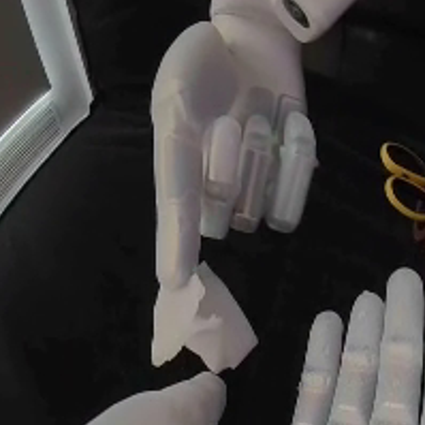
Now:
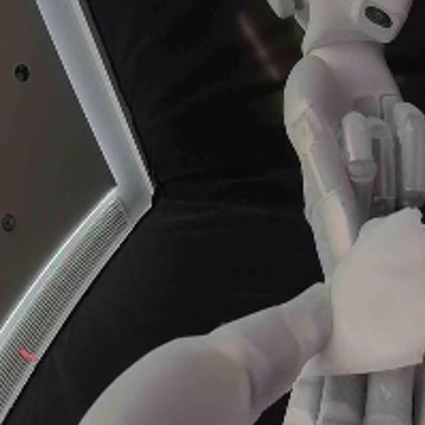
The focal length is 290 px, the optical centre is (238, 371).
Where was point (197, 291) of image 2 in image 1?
[125, 212]
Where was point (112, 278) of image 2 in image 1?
[37, 191]
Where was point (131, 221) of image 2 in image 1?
[64, 128]
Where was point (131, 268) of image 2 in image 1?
[58, 181]
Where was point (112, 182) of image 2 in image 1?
[46, 85]
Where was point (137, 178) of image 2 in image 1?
[75, 83]
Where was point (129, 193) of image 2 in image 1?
[64, 98]
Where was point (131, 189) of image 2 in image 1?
[67, 94]
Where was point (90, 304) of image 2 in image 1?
[13, 218]
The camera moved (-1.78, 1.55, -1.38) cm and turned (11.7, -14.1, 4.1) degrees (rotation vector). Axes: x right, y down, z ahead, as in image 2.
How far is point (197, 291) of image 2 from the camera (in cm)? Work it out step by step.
Match in image 1: (125, 212)
Lens distortion: too large to triangulate
Depth: about 97.6 cm
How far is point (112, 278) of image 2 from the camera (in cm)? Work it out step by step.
Match in image 1: (37, 191)
Lens distortion: too large to triangulate
Depth: about 123.8 cm
